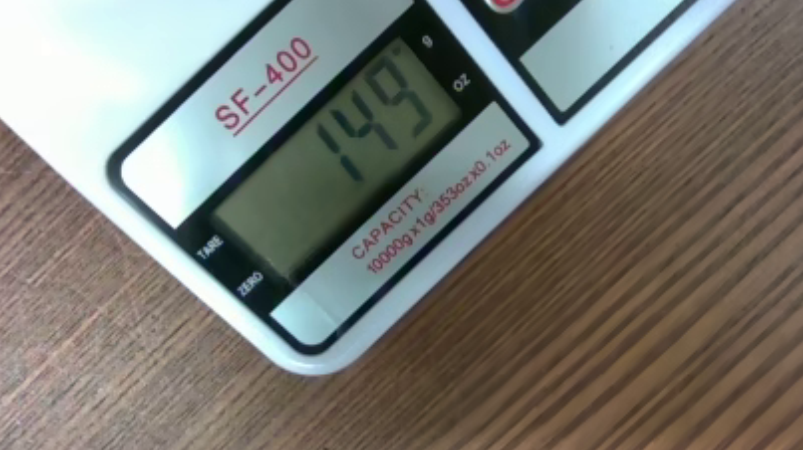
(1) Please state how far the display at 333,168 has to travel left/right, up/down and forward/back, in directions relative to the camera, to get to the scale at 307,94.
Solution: 0.4 cm to the left; 1.3 cm up; 0.5 cm back
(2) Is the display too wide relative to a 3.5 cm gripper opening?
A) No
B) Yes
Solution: A)
